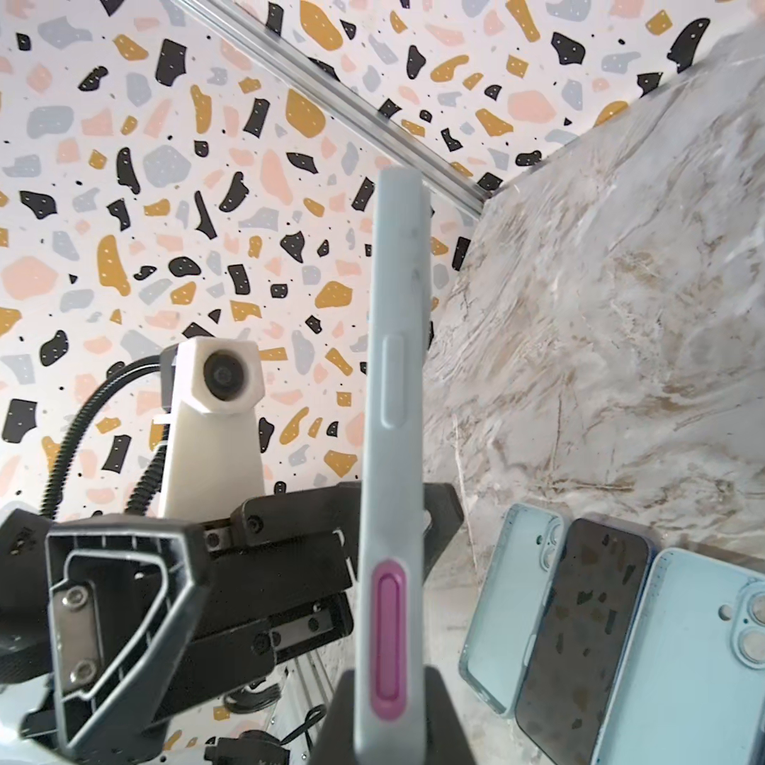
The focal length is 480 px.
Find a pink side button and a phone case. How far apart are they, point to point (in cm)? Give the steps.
Pink side button: pixel (388, 579), depth ≈ 7.4 cm
Phone case: pixel (676, 756), depth ≈ 25.0 cm
Difference in the image plane ≈ 20.7 cm
Depth difference = 25.0 - 7.4 = 17.6 cm
Straight-line distance = √(difference in the image plane² + depth difference²) = √(20.7² + 17.6²) = 27.2 cm
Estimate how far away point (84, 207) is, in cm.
65.3
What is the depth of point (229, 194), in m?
0.707
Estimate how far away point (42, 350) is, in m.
0.648
